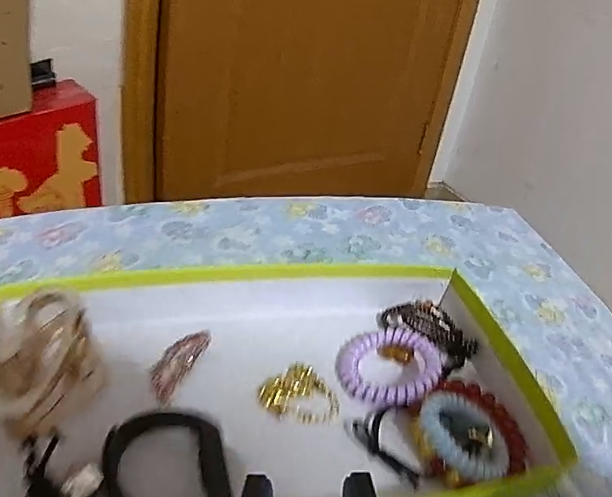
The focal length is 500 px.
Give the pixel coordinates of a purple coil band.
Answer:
[387, 365]

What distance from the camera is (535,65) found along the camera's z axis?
1.19m

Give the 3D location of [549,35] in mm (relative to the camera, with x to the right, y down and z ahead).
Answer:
(627, -601, 1129)

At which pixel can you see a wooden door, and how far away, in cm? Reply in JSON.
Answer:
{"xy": [313, 7], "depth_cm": 96.0}

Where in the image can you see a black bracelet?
(167, 480)

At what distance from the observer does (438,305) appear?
0.31 metres

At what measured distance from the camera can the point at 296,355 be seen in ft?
0.88

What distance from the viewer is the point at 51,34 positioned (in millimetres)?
721

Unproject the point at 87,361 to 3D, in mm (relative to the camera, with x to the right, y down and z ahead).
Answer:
(-105, 51, 219)

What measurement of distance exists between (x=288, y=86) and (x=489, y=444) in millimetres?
938

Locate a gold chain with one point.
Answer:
(297, 402)

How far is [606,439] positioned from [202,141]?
902 millimetres

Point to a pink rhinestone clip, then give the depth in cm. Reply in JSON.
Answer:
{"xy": [181, 363], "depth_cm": 24.4}

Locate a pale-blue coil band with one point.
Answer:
[455,454]

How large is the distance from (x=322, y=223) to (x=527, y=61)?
3.697 feet

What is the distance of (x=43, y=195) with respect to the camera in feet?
2.31

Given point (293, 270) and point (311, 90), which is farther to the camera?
point (311, 90)

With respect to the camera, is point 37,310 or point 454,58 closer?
point 37,310

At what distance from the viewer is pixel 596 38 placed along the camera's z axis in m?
1.02

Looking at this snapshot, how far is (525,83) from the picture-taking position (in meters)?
1.23

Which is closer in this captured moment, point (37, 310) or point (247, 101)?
point (37, 310)

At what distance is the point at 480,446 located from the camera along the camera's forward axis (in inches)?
8.48

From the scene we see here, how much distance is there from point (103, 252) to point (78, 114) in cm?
46.0
